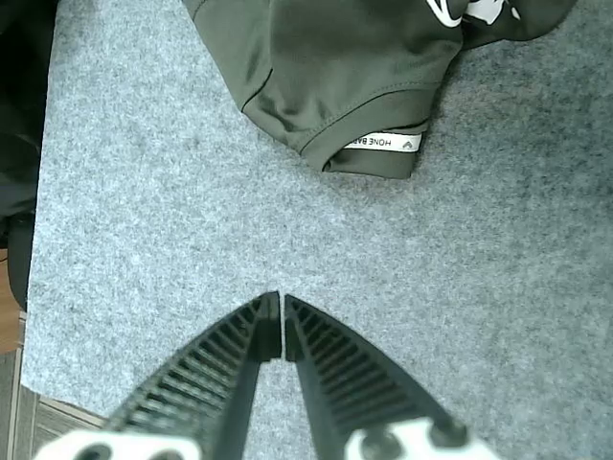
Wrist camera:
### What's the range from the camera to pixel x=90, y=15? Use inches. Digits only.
13.9

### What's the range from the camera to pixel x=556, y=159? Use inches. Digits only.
9.7

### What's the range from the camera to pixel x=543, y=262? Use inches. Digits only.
9.8

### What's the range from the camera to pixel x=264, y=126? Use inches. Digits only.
11.1

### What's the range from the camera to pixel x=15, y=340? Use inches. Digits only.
53.6

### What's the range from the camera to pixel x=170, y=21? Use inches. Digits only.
12.9

